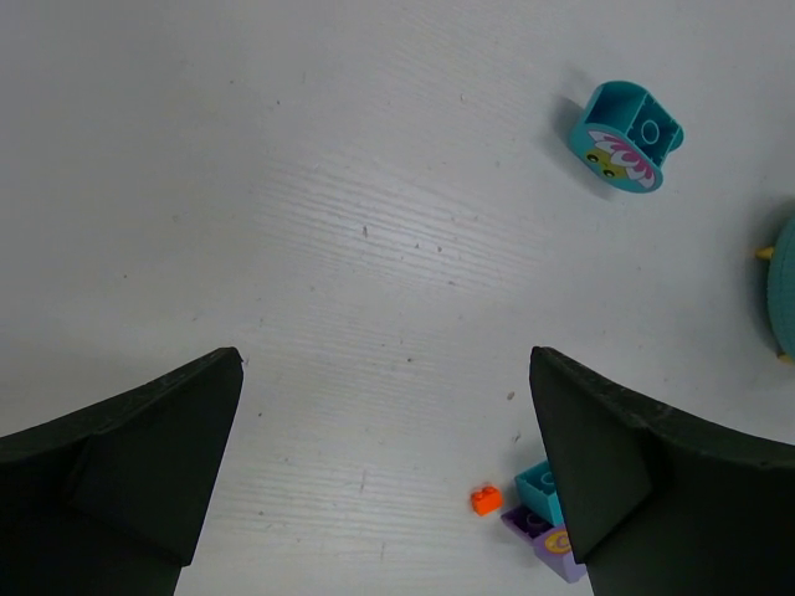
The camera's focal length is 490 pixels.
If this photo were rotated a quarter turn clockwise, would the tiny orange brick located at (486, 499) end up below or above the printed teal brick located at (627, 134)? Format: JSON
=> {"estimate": "above"}
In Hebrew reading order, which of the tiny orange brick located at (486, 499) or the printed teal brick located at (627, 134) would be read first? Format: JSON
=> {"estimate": "the printed teal brick"}
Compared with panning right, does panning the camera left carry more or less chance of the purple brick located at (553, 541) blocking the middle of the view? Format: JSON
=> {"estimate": "less"}
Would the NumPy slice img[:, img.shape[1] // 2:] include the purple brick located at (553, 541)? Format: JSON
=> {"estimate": "yes"}
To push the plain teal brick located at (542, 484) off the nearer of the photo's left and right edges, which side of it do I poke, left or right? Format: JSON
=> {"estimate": "left"}
